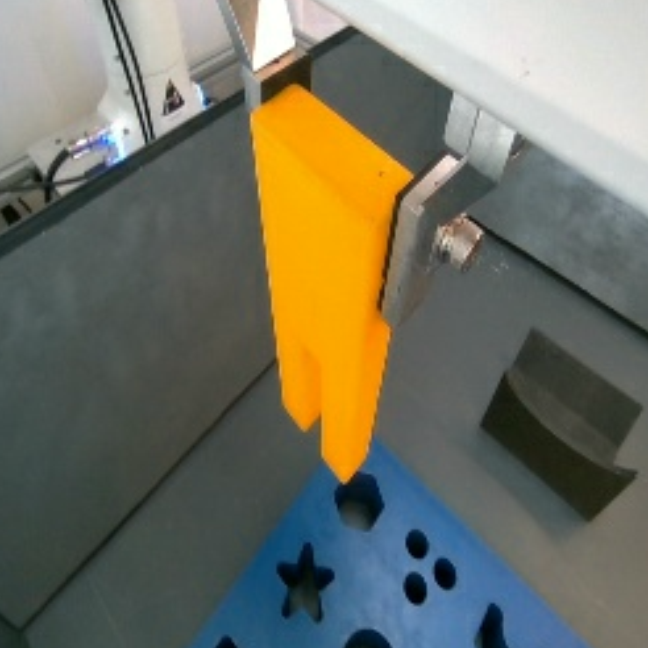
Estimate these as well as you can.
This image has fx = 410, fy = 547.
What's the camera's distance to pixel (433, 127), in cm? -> It's roughly 64.6 centimeters from the lens.
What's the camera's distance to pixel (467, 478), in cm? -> It's roughly 42.6 centimeters from the lens.
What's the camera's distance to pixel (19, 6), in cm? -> It's roughly 69.5 centimeters from the lens.
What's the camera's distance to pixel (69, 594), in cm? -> It's roughly 36.0 centimeters from the lens.
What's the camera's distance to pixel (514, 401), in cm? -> It's roughly 40.6 centimeters from the lens.
